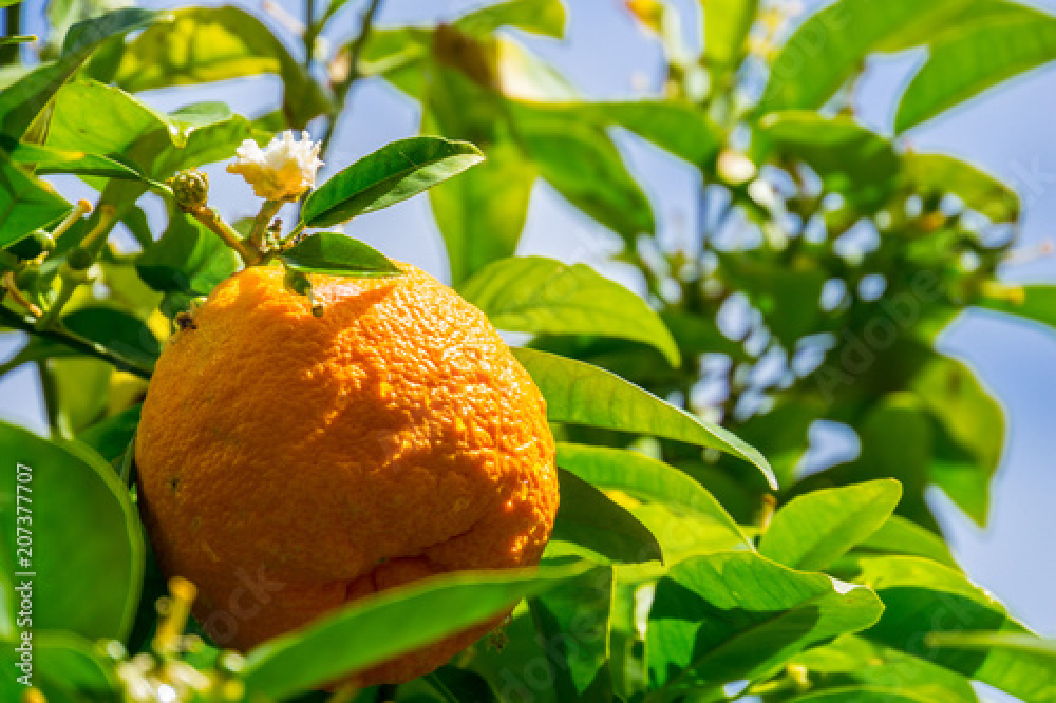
width (the fruit stem at (227, 233)): 3 mm
closer to camera (the green leaf at (391, 628) vs the fruit stem at (227, 233)): The green leaf
the white blossom long side: 19 mm
gripper opening for the orange fruit: 80 mm
